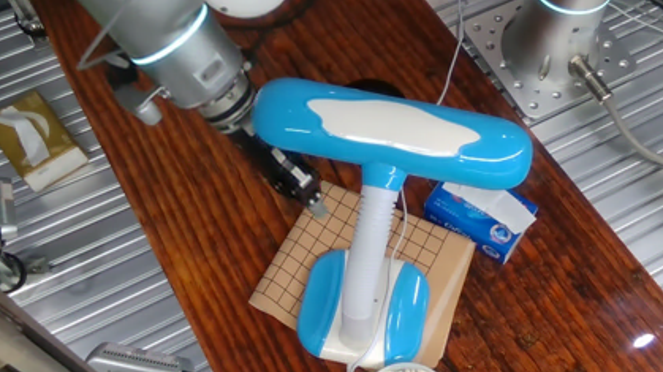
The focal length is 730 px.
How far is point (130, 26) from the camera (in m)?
0.741
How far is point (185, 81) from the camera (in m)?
0.786
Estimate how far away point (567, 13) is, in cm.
107.4
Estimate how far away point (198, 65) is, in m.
0.781
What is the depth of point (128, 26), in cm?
73.9
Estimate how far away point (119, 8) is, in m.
0.726
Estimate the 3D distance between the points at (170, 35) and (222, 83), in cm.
7.7
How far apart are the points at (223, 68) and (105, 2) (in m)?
0.138
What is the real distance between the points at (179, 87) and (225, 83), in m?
0.049
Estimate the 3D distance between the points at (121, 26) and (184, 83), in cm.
8.7
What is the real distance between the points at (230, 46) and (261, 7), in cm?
15.8
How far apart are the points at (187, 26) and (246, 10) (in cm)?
12.8
